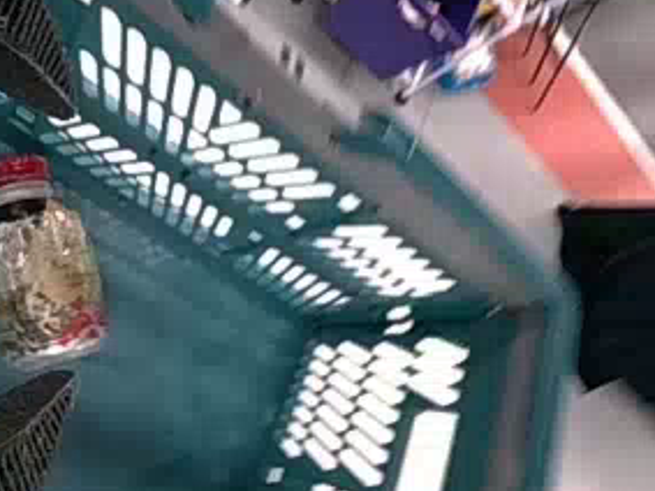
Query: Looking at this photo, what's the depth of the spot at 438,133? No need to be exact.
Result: 2.1 metres.
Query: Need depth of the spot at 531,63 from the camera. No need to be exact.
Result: 2.6 metres.
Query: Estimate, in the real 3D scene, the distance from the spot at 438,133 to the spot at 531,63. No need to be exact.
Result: 0.9 metres.
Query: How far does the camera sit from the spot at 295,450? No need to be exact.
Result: 0.4 metres.
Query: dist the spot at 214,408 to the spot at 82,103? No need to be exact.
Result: 0.3 metres.
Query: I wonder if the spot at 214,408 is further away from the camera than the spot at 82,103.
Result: Yes.
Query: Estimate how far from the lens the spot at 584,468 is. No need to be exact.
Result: 2.0 metres.
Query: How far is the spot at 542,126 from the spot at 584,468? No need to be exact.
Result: 1.5 metres.
